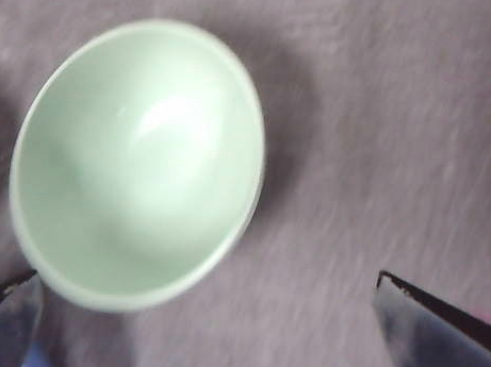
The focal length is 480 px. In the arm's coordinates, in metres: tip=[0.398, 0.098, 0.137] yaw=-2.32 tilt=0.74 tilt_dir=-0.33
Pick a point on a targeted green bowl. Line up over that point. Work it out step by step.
Targeted green bowl: at (140, 165)
Where the gripper would land: (291, 306)
Gap right in the picture ≈ -0.085 m
Gap up in the picture ≈ 0.083 m
Picture right, in the arm's axes = (cos(yaw), sin(yaw)) = (cos(-2.32), sin(-2.32)) = (-0.681, -0.732)
Picture up, in the arm's axes = (-sin(yaw), cos(yaw)) = (0.732, -0.681)
Move = gap right · picture right + gap up · picture up = -0.085 · (-0.681, -0.732) + 0.083 · (0.732, -0.681) = (0.119, 0.006) m
Goal = tip + move = (0.398, 0.098) + (0.119, 0.006) = (0.517, 0.104) m
Distance to move = √(0.119² + 0.006²) = 0.119 m
Lined up to begin with (within 0.02 m)? 0.119 ≥ 0.02, so no
